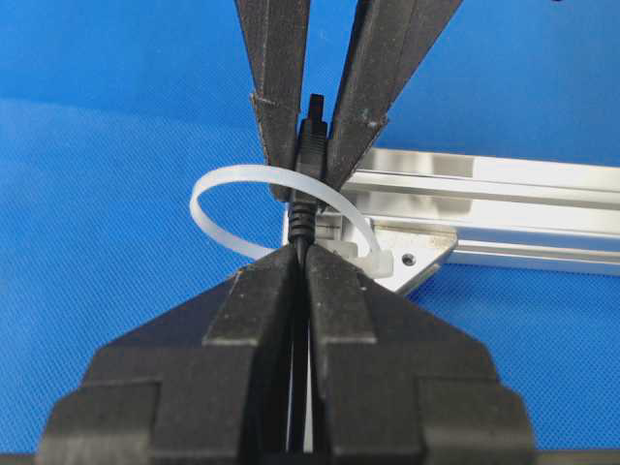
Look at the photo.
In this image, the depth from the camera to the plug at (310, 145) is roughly 168 mm.
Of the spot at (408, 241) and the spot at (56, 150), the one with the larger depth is the spot at (56, 150).
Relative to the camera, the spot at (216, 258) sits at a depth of 233 mm.
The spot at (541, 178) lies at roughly 221 mm from the camera.
